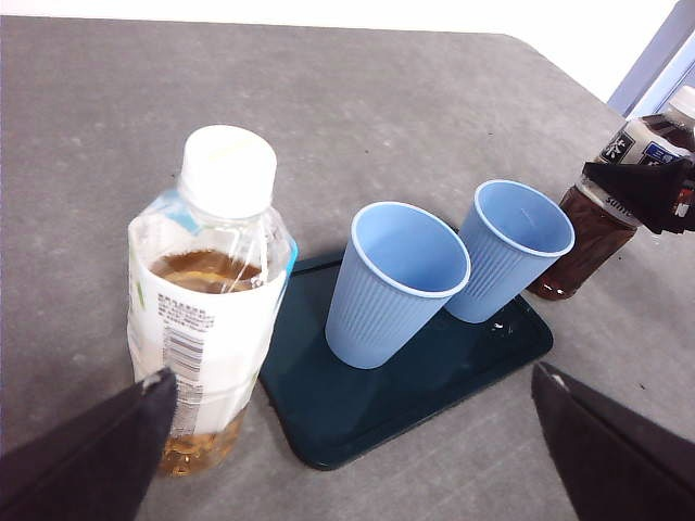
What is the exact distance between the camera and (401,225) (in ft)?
1.160

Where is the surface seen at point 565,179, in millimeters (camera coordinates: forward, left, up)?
(686, -290, 114)

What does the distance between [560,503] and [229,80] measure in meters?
0.542

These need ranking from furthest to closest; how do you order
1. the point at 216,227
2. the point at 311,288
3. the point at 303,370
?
the point at 311,288
the point at 303,370
the point at 216,227

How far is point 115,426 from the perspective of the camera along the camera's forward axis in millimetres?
96

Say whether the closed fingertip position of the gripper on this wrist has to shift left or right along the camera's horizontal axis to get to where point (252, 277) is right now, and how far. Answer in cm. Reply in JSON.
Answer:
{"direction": "left", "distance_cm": 3.9}

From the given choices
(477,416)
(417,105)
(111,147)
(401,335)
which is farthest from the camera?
(417,105)

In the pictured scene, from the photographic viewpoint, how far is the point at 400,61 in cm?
78.1

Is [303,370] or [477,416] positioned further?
[477,416]

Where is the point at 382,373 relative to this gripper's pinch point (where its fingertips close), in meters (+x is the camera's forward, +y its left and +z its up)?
(0.253, -0.020, -0.056)

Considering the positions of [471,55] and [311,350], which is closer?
[311,350]

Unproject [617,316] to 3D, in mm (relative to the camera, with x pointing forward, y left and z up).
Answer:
(519, -274, -58)

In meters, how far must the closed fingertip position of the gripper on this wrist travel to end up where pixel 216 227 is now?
0.079

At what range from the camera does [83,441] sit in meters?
0.087

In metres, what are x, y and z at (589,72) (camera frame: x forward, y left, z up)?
(1.371, -0.645, 0.524)

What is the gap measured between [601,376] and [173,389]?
17.01 inches

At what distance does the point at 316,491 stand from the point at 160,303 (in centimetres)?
18.7

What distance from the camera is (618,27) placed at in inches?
50.09

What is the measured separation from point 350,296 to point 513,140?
497 millimetres

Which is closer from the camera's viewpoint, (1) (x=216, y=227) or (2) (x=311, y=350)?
(1) (x=216, y=227)

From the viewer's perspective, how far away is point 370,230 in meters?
0.346

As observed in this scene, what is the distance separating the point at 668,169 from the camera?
0.358 metres

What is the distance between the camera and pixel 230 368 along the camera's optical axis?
0.690 ft

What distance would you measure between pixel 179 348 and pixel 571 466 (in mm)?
148

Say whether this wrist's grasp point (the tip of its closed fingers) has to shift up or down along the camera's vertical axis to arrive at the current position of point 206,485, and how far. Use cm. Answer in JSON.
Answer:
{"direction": "down", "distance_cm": 10.2}

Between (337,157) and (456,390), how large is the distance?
0.292 metres

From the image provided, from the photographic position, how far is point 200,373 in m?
0.206
